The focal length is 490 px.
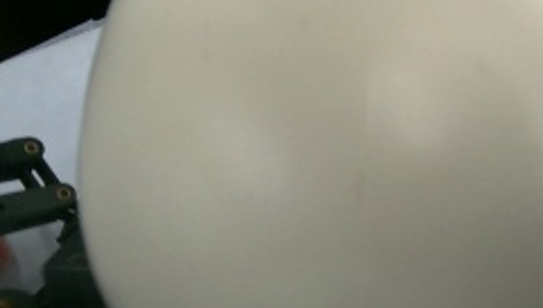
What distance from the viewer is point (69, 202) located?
0.207 m

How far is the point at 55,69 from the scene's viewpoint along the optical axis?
1.077 feet

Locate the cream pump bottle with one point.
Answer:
(381,170)

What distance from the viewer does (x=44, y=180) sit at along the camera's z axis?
21.6 centimetres

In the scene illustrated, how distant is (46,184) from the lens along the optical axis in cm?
21.5

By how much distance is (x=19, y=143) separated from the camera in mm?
207
